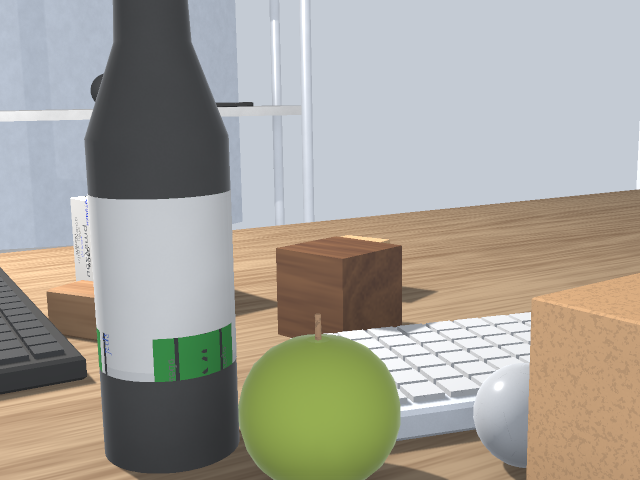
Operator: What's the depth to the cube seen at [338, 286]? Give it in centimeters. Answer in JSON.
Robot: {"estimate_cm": 48.9}
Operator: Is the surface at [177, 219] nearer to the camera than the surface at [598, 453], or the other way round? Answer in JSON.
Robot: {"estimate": "surface at [598, 453]"}
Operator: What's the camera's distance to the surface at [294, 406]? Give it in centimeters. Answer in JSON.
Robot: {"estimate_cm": 29.3}
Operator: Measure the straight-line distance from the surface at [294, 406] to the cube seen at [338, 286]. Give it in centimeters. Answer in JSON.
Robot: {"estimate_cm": 20.0}
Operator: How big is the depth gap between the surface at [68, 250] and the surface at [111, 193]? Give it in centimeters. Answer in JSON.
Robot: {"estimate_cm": 53.2}
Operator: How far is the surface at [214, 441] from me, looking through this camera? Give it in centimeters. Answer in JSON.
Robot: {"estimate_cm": 34.4}
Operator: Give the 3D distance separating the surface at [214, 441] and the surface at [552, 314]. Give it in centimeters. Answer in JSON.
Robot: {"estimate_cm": 15.3}
